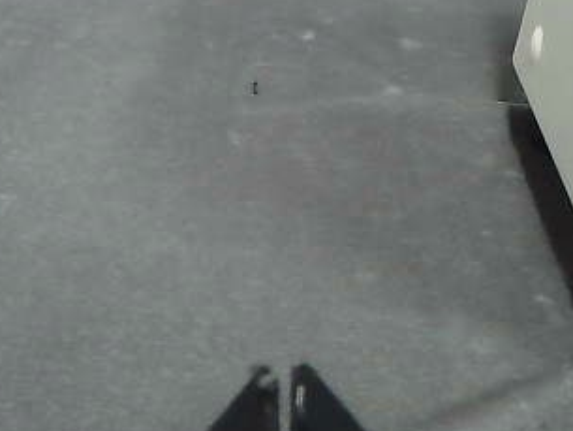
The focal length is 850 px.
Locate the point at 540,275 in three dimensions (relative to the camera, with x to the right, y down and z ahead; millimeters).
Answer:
(101, 24, 342)

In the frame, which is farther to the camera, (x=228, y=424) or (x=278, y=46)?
(x=278, y=46)

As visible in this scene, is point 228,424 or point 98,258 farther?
point 98,258

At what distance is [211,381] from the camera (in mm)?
281

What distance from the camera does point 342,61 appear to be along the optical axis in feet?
1.628

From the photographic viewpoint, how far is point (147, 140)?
0.404m

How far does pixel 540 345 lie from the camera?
0.308m

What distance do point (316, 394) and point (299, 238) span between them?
241 mm

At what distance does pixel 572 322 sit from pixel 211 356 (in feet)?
0.445

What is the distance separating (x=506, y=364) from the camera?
0.299 m

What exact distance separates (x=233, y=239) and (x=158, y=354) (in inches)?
2.76

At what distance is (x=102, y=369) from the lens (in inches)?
11.07

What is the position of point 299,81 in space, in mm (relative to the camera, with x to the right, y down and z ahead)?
(7, -74, 470)

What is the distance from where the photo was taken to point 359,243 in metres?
0.351

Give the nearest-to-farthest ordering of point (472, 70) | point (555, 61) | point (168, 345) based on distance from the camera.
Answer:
1. point (168, 345)
2. point (555, 61)
3. point (472, 70)

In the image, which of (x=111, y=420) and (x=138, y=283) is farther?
(x=138, y=283)

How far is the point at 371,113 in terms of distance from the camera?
445 mm

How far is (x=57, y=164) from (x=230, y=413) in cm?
29.6

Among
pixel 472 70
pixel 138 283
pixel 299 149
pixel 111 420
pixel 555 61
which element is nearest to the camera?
pixel 111 420

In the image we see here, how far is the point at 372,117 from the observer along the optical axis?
441 millimetres

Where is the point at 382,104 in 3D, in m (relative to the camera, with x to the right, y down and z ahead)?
(0.051, -0.059, 0.454)

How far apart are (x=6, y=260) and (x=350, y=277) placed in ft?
0.429

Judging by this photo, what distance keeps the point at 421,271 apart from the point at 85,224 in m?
0.136
